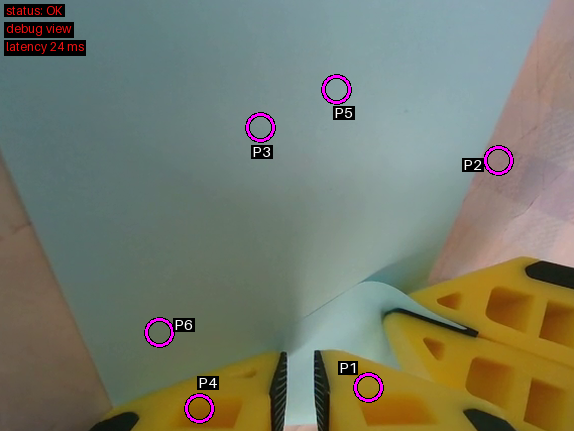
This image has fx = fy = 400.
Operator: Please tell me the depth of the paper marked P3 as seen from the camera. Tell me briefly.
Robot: Looks like 2.3 in.
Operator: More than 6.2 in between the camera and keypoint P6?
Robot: No.
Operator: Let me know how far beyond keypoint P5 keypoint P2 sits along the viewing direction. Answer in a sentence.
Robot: It's 2.6 in farther away.
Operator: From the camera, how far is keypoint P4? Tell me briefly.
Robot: Somewhere near 2.7 in.
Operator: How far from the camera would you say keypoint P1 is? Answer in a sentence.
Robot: Keypoint P1 sits about 2.7 in away.
